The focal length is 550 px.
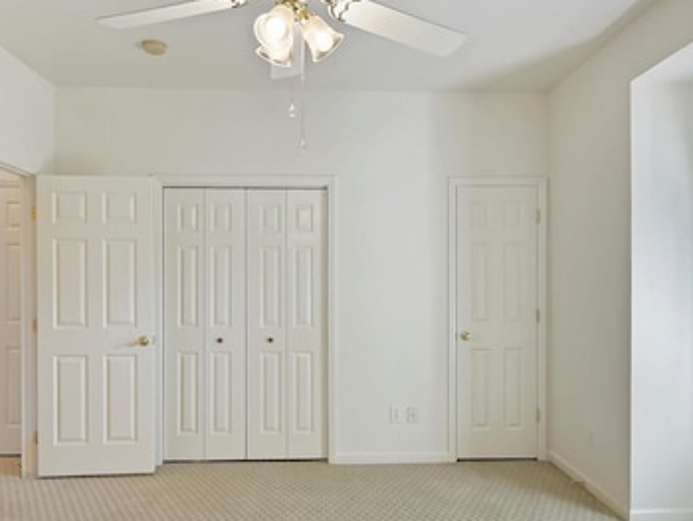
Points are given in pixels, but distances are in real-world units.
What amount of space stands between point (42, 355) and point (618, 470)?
3.58 metres

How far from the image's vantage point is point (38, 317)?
3.52m

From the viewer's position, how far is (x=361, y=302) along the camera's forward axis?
12.9ft

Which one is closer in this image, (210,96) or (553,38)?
(553,38)

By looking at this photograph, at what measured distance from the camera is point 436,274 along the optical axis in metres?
3.95

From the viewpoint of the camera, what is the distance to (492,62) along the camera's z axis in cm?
345

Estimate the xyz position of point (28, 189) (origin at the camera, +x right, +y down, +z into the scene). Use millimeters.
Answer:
(-2102, -460, 3600)

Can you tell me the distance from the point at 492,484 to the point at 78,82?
3825 mm

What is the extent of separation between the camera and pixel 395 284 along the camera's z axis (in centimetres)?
394

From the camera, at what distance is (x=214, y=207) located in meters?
3.91

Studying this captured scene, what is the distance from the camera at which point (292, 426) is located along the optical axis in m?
3.88

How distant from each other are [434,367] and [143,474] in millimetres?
2133

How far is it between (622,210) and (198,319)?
2.79 meters

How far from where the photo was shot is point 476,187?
3.99 metres

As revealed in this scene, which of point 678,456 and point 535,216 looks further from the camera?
point 535,216

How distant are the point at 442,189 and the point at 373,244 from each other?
0.64 metres

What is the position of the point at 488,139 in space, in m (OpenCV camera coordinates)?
(1.01, -0.86, 4.01)

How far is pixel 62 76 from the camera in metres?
3.64

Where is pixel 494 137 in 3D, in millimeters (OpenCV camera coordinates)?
(1057, -870, 4013)

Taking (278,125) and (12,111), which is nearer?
(12,111)

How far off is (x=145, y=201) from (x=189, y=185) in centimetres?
37
